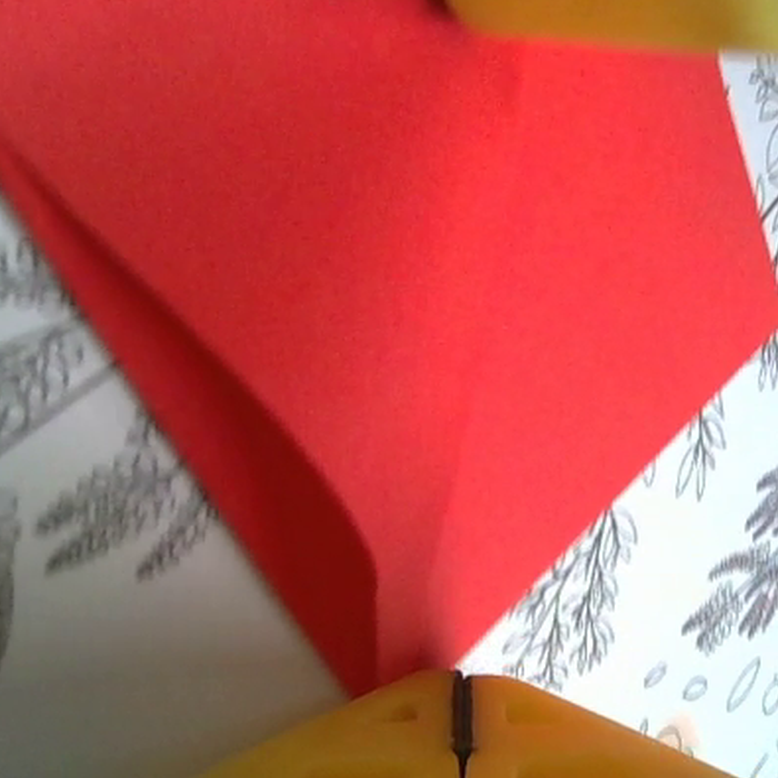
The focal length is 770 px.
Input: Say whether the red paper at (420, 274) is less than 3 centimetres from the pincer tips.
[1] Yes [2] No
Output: 2
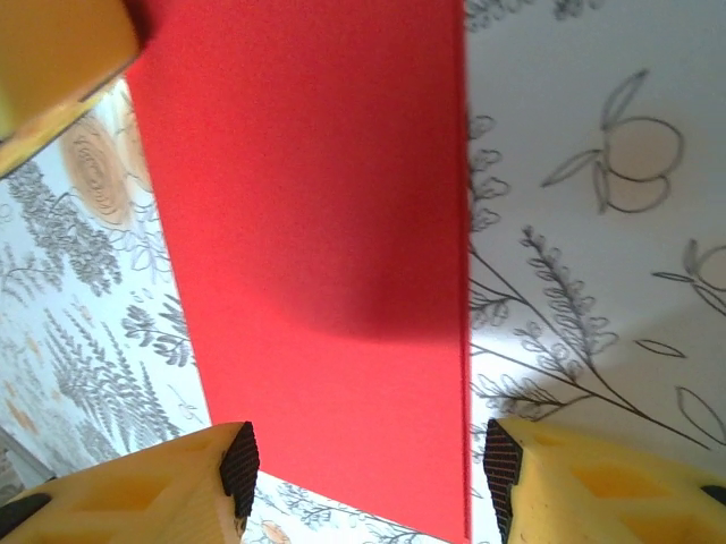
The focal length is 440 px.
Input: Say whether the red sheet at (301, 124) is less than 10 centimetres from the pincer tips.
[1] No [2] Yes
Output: 2
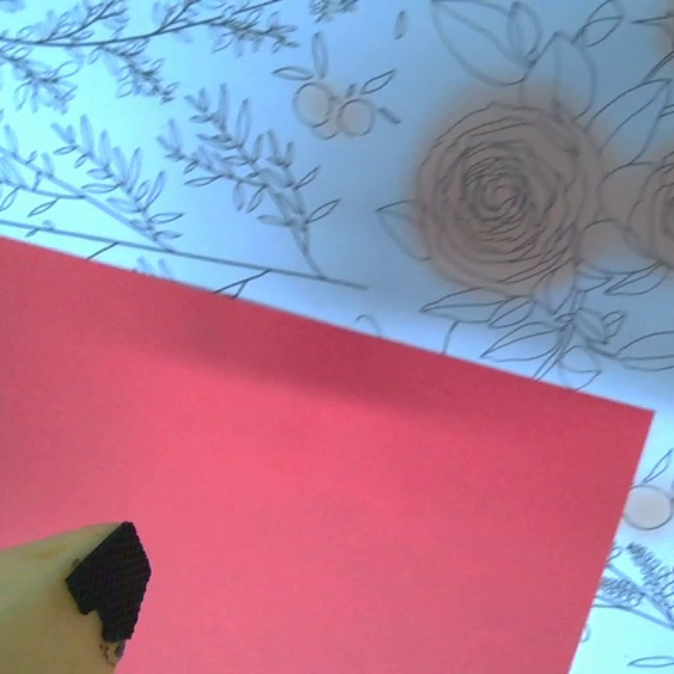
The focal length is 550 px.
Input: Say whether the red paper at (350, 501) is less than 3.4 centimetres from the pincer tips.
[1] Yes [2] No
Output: 2
